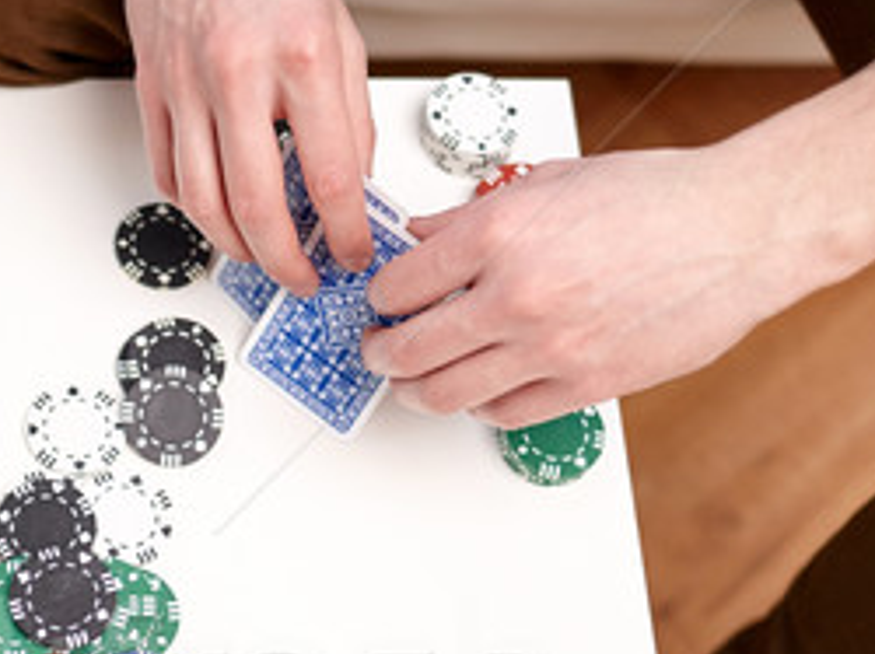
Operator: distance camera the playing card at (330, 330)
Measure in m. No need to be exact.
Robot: Roughly 0.94 m from the viewpoint.
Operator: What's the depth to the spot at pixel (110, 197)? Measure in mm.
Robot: 967 mm from the camera.
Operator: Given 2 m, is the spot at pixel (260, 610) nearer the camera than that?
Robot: Yes.
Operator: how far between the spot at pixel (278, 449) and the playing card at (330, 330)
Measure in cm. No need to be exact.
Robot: Looks like 5 cm.
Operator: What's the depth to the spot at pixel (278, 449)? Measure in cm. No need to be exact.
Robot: About 94 cm from the camera.
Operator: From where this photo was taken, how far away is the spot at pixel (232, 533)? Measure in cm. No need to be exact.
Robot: Close to 93 cm.
